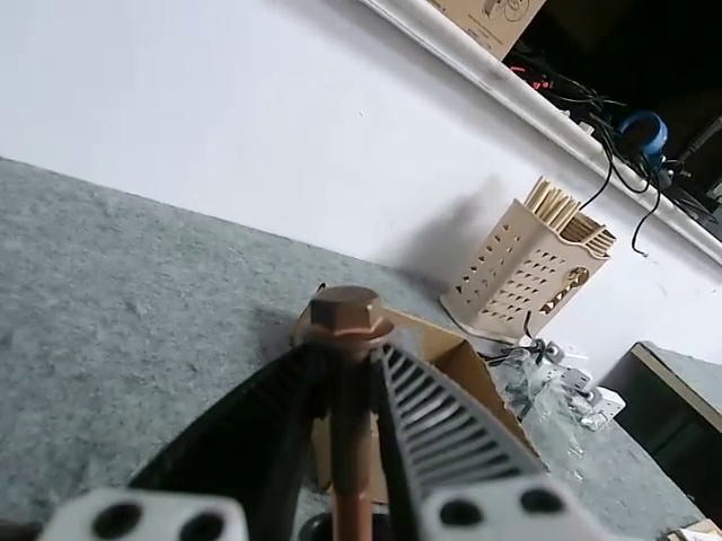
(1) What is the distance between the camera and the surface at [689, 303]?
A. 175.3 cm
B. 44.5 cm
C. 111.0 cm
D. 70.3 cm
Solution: C
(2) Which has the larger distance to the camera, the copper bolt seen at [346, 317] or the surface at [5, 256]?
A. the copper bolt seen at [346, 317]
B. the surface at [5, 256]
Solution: B
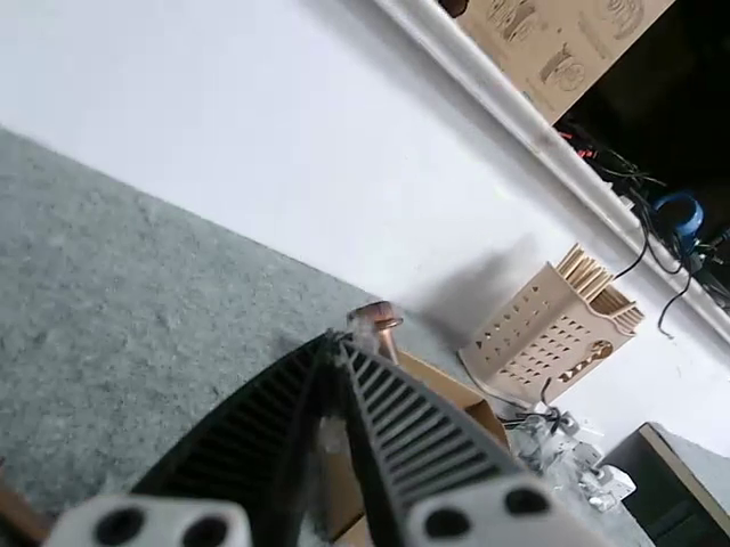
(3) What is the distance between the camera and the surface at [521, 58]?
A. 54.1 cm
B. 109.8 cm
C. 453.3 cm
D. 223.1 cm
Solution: A
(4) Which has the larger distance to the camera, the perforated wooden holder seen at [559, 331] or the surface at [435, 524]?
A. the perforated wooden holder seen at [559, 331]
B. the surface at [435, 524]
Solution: A
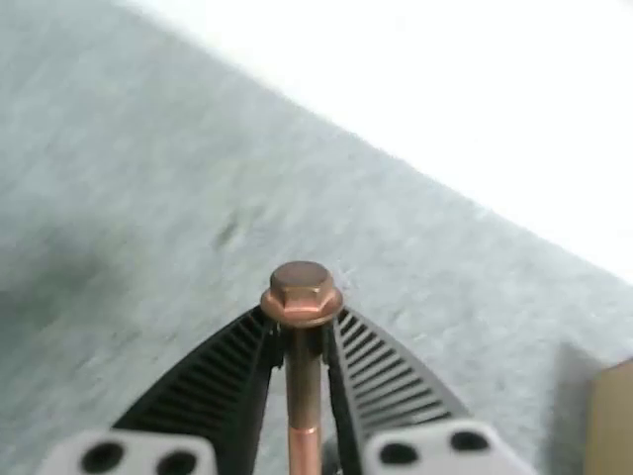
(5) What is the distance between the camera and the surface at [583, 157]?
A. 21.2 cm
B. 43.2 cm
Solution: B
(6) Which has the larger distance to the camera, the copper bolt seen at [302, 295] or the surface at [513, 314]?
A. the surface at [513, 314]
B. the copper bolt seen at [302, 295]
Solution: A
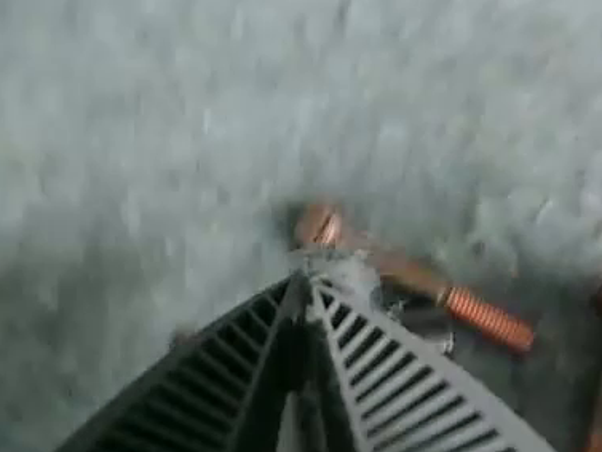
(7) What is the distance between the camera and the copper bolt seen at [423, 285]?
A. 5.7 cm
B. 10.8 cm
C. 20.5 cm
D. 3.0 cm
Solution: C
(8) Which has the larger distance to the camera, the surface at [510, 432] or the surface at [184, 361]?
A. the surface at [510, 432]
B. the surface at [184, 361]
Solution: B
